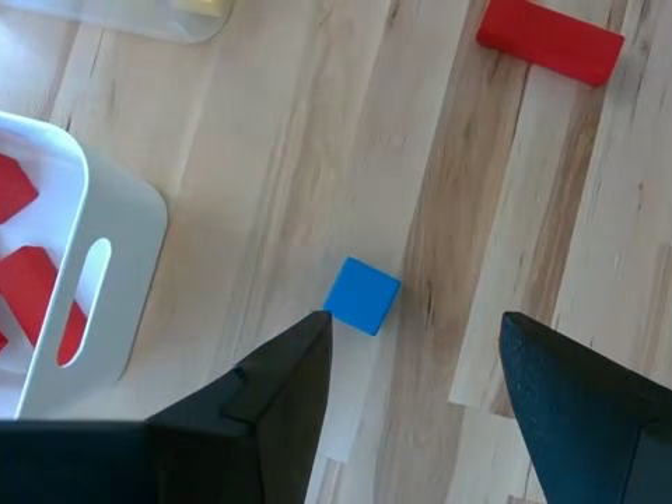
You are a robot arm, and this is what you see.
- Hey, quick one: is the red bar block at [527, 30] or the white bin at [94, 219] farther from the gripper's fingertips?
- The red bar block
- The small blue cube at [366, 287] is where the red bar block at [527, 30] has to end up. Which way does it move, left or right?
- Left
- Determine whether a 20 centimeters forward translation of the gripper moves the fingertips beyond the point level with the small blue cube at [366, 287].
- Yes
